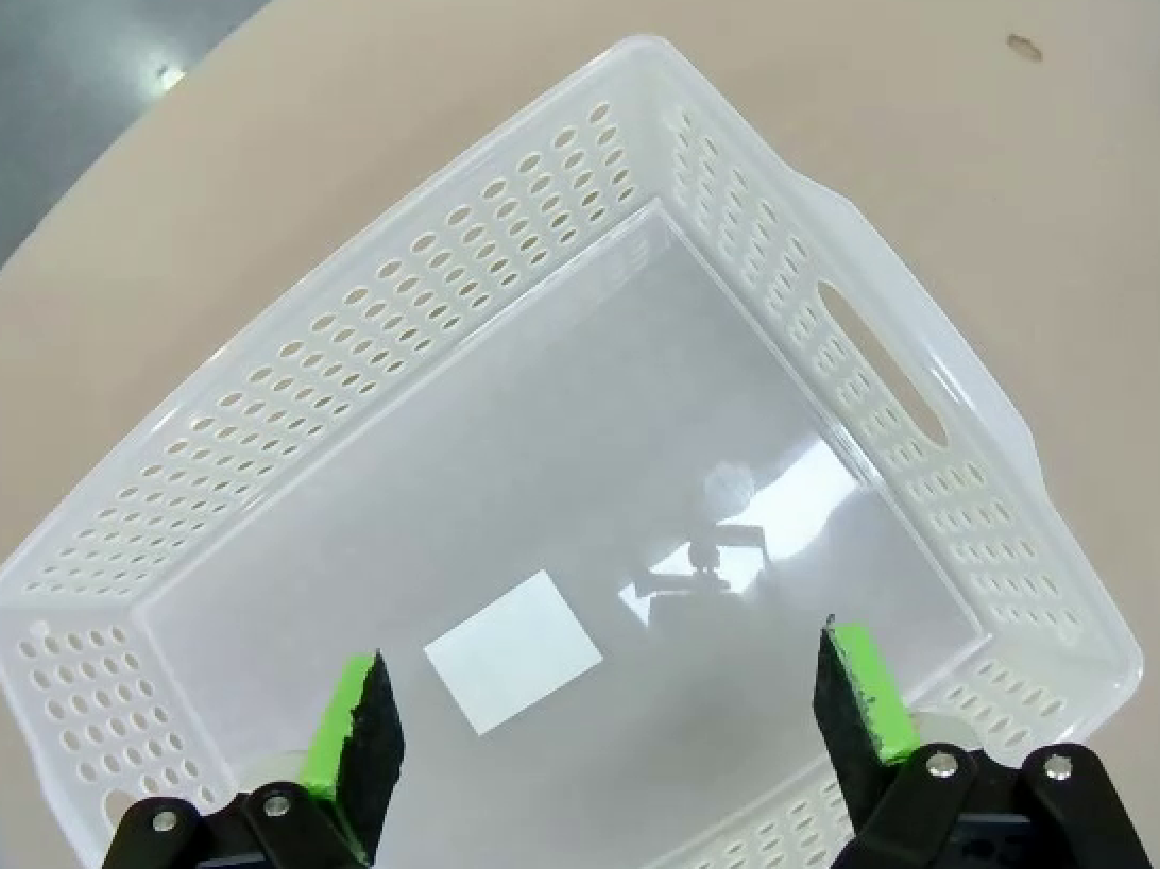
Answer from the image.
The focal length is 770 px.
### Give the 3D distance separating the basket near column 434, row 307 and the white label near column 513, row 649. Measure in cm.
Somewhere around 11.2 cm.

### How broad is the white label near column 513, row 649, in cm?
I'd put it at 3.5 cm.

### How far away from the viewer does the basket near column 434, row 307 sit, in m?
I'd say 0.231 m.

